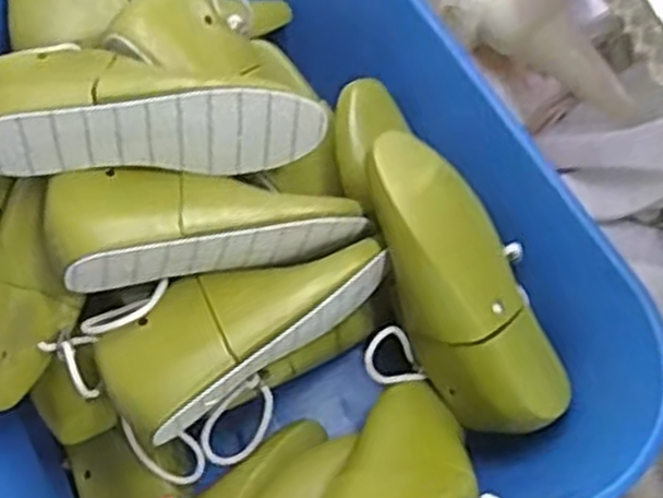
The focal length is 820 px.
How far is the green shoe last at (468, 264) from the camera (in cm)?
63.7
